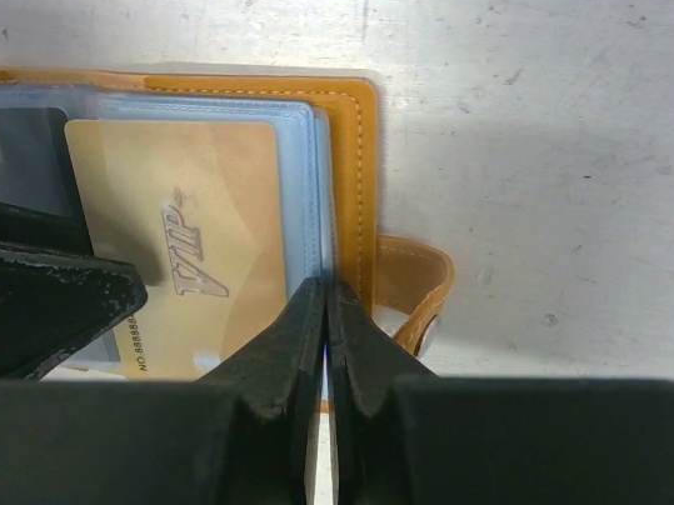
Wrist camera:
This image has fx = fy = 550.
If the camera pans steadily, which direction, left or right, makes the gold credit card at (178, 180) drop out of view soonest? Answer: right
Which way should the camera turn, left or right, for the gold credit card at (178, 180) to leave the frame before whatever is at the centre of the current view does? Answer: right
